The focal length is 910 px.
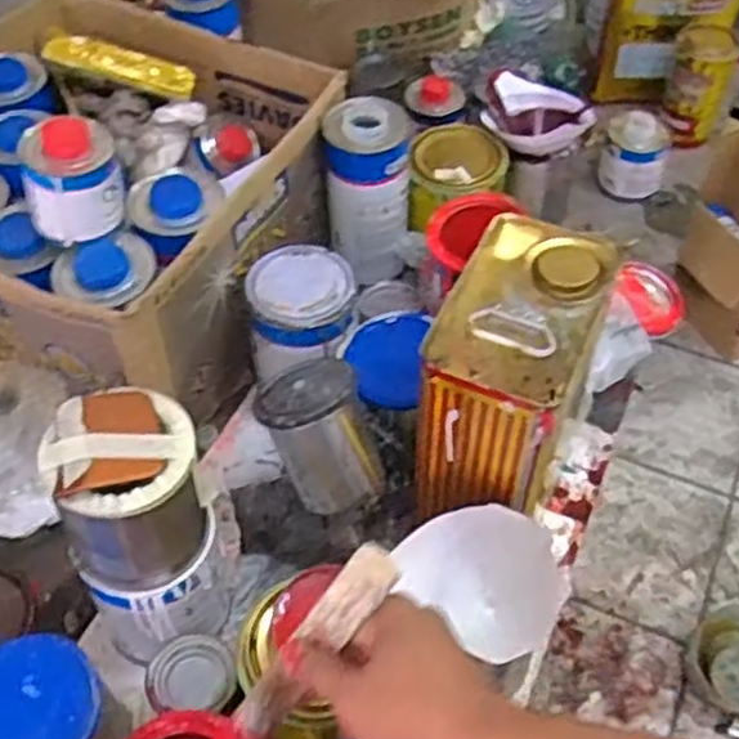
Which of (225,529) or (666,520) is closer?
(225,529)

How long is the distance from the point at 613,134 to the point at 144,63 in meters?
0.55

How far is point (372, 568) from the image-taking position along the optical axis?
0.47 metres

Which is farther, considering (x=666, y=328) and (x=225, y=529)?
(x=666, y=328)

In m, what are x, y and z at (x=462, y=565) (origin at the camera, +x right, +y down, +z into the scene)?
(0.072, 0.151, 0.702)

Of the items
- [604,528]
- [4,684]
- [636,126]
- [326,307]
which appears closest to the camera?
[4,684]

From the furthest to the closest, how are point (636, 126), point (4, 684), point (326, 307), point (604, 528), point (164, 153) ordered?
point (604, 528) → point (636, 126) → point (164, 153) → point (326, 307) → point (4, 684)

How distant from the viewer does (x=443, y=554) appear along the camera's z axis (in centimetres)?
69.7

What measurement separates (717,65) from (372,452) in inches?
26.36

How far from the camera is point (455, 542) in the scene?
69.7cm

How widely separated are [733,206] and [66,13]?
150.2 centimetres

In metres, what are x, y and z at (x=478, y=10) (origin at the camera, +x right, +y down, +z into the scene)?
(0.149, -0.491, 1.256)

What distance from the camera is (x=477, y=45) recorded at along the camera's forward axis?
1.27 m

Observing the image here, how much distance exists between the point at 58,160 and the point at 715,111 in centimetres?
79.4

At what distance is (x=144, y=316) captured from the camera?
72.9 cm

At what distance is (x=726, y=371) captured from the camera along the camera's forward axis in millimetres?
1858

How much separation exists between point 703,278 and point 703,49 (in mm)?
724

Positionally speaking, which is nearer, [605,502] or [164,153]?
[164,153]

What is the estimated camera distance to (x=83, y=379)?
825 mm

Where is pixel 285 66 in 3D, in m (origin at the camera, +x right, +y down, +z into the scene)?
(-0.090, -0.322, 0.972)

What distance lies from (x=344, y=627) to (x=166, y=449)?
0.18 meters

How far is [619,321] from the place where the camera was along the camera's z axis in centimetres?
92.5

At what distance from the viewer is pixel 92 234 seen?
2.459 ft
